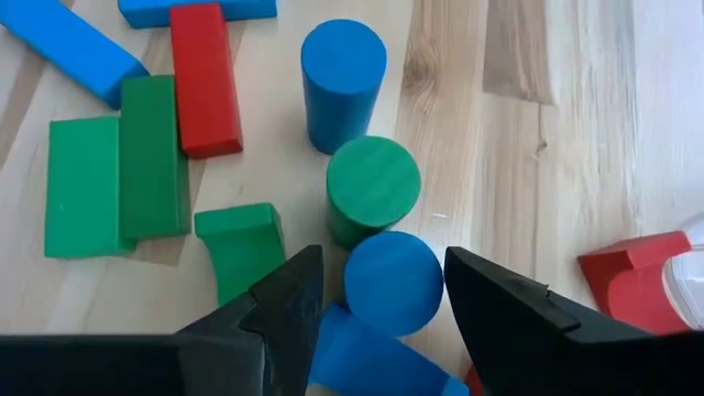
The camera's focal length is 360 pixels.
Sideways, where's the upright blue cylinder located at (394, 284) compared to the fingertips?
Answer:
0.1 centimeters to the left.
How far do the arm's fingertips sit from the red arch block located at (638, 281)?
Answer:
About 12.1 centimeters.
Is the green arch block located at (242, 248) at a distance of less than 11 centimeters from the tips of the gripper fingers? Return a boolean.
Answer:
True
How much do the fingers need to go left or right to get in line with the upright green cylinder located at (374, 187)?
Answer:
0.6 centimeters to the left.
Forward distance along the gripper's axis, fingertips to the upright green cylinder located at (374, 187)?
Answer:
About 0.9 centimeters.
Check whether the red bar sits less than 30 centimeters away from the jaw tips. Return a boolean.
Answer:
True
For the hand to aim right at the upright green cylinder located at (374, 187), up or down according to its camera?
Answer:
Up.
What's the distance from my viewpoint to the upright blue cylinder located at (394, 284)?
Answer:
About 10.3 centimeters.
